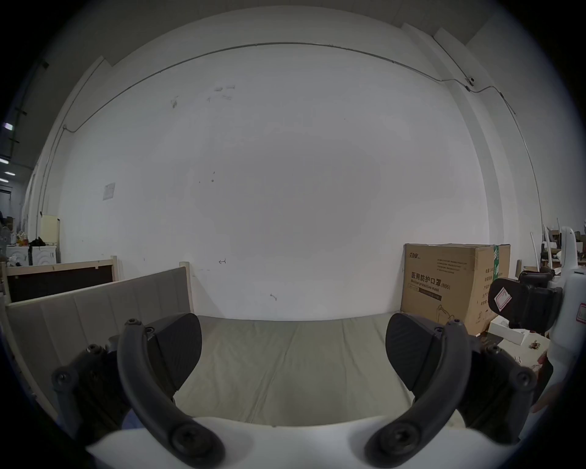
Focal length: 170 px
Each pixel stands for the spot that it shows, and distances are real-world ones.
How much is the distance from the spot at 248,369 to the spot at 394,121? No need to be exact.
approx 189 centimeters
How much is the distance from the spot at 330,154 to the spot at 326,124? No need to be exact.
approx 26 centimeters
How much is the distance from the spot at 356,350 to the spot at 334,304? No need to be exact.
approx 40 centimeters
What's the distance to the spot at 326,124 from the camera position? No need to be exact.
It's 109 centimeters away.
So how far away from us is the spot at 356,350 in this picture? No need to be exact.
I'd estimate 67 centimeters.
